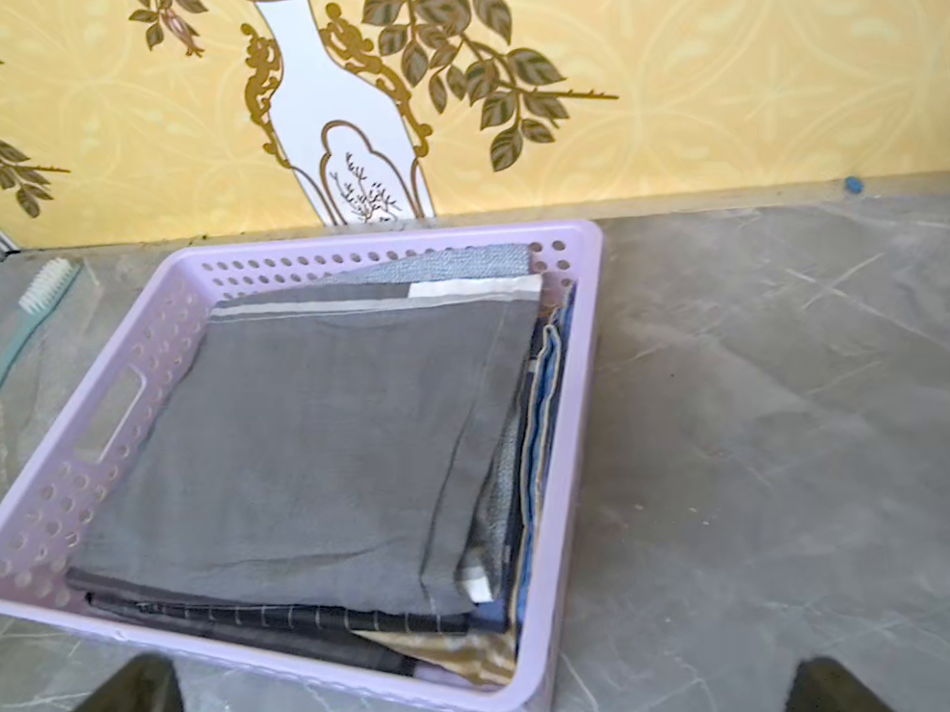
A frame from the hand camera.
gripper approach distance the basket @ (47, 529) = 24.2 cm
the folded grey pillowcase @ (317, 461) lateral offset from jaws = Left 9.0 cm
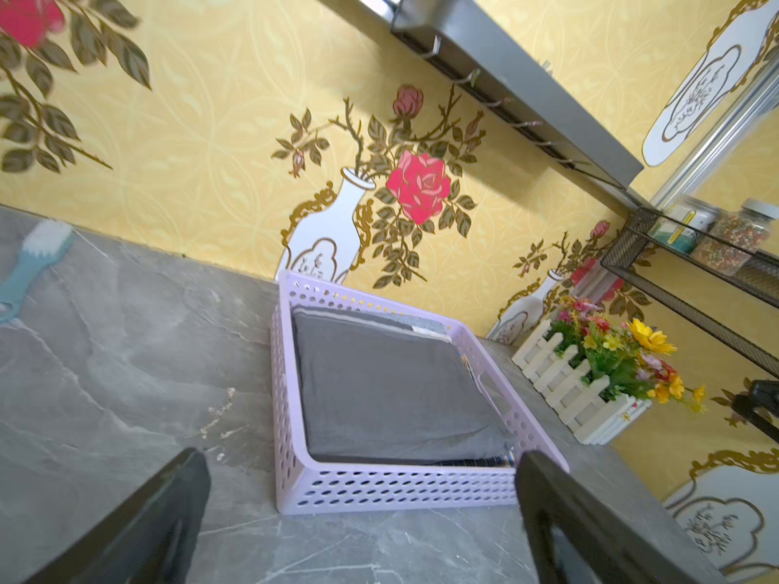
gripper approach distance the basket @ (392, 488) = 12.2 cm
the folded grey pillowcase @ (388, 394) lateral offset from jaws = Right 3.6 cm
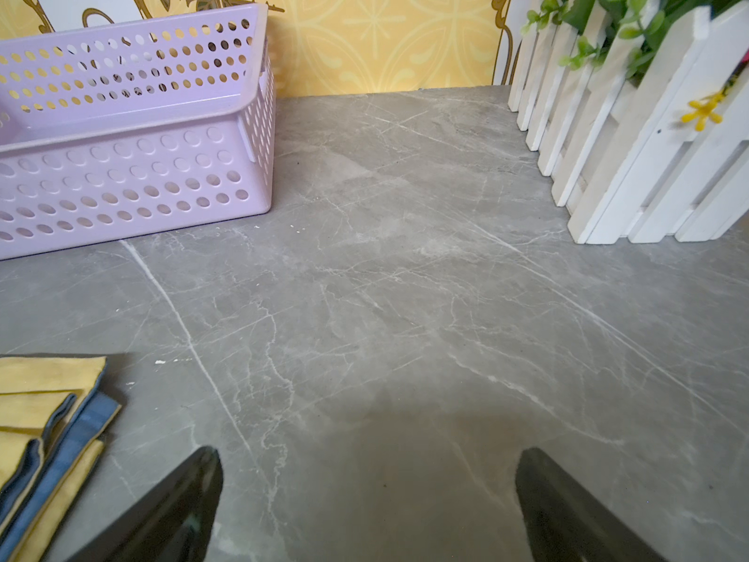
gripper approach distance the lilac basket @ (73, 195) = 16.1 cm
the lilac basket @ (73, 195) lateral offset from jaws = Left 20.6 cm
